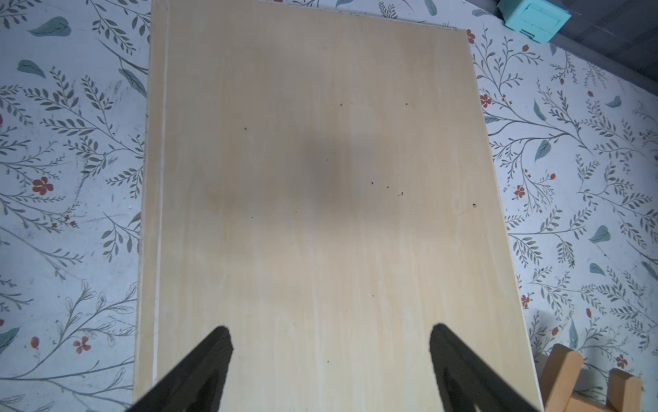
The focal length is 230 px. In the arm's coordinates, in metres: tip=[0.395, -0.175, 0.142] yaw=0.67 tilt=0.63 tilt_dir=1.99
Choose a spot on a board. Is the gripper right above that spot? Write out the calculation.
Board: pixel (325, 235)
Going straight down, the gripper lands at: (310, 293)
Offset right in the picture ≈ 0.013 m
Offset up in the picture ≈ 0.041 m
Picture right, in the arm's axes = (cos(yaw), sin(yaw)) = (cos(0.67), sin(0.67)) = (0.784, 0.621)
Picture up, in the arm's axes = (-sin(yaw), cos(yaw)) = (-0.621, 0.784)
Move = offset right × picture right + offset up × picture up = 0.013 × (0.784, 0.621) + 0.041 × (-0.621, 0.784) = (-0.015, 0.040) m
New position = tip + move = (0.395, -0.175) + (-0.015, 0.040) = (0.380, -0.135) m
Distance to move = √((-0.015)² + 0.040²) = 0.043 m
Lined up (within 0.02 m)? 0.043 ≥ 0.02, so no
